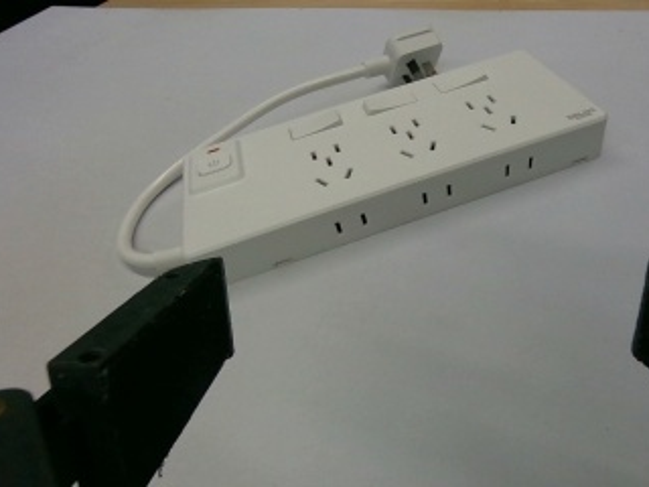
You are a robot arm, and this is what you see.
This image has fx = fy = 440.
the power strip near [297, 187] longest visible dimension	0.209 m.
